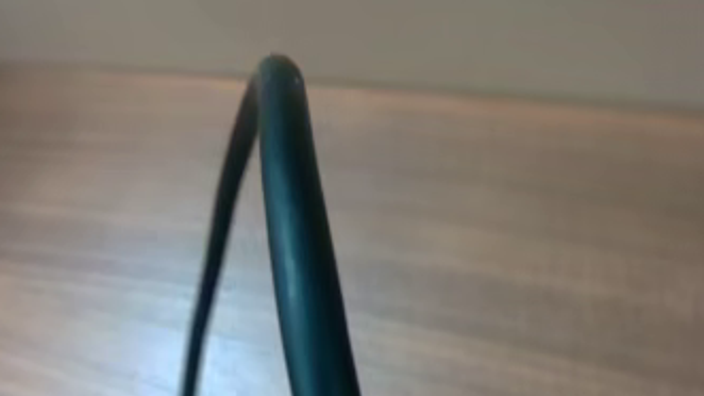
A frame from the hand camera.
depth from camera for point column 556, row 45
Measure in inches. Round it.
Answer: It's roughly 22 in from the lens.
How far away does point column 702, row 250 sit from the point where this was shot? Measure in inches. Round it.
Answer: Roughly 20 in from the viewpoint.
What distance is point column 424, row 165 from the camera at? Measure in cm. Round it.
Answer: Approximately 62 cm.
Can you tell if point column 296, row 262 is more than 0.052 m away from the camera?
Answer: yes
